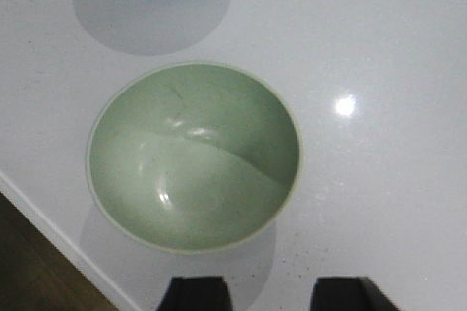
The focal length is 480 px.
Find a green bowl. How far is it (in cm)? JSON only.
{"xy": [194, 150], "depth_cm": 36.2}
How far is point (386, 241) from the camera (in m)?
0.345
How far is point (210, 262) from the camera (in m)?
0.336
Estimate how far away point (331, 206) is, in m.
0.354
